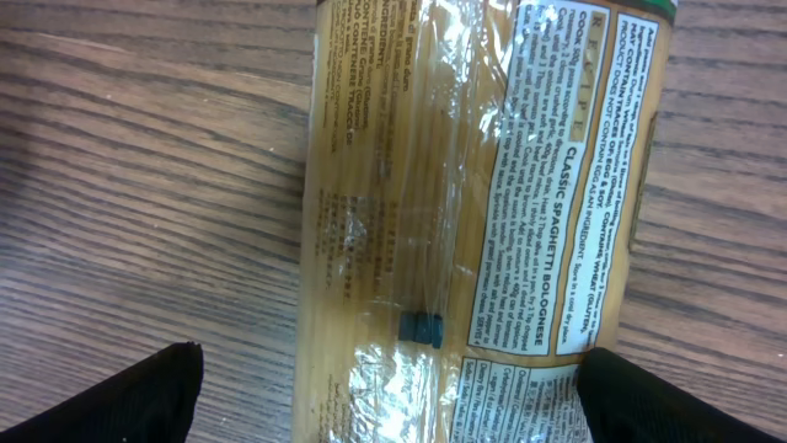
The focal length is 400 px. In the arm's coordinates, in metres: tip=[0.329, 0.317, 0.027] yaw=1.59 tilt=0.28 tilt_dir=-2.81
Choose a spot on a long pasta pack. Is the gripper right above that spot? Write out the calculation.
Long pasta pack: at (485, 99)
Going straight down, the gripper lands at: (389, 366)
Error right in the image ~ 0.019 m
Error up in the image ~ 0.061 m
Image right, in the arm's axes = (cos(yaw), sin(yaw)) = (cos(1.59), sin(1.59)) = (-0.019, 1.000)
Image up, in the arm's axes = (-sin(yaw), cos(yaw)) = (-1.000, -0.019)
Move = error right * image right + error up * image up = 0.019 * (-0.019, 1.000) + 0.061 * (-1.000, -0.019) = (-0.061, 0.018) m
New position = tip + move = (0.329, 0.317) + (-0.061, 0.018) = (0.268, 0.335) m
Length of the move = sqrt((-0.061)**2 + 0.018**2) = 0.064 m
Lined up (within 0.02 m)? 0.064 >= 0.02, so no
